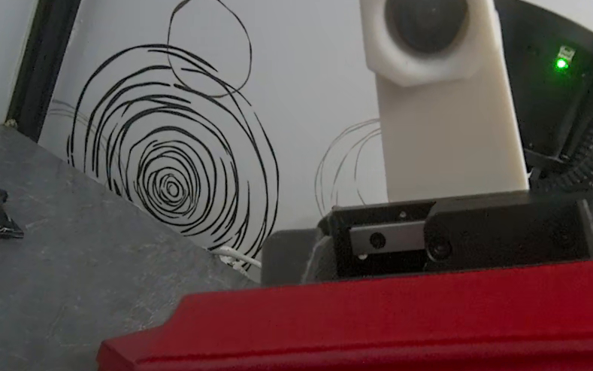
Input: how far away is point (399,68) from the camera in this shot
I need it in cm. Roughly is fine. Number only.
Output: 15
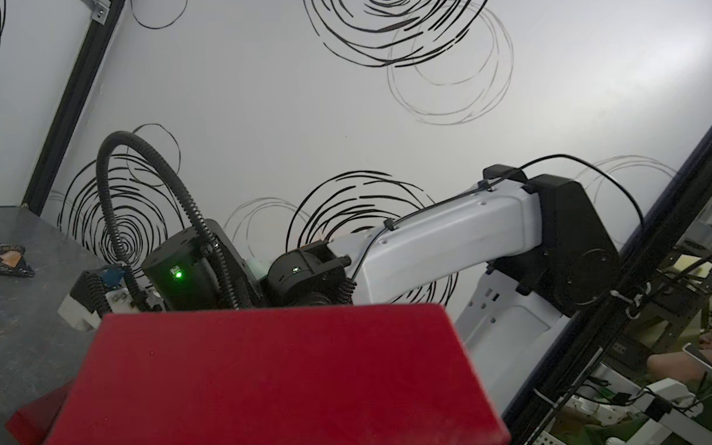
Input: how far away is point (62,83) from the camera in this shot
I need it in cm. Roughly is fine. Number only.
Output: 68
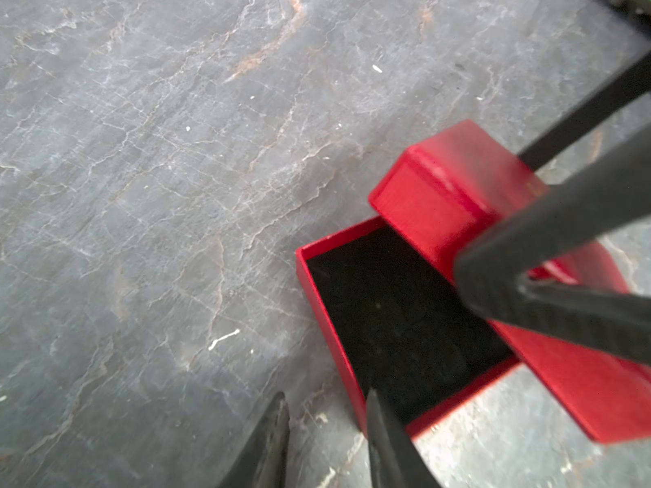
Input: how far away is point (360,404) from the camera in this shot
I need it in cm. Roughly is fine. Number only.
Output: 11
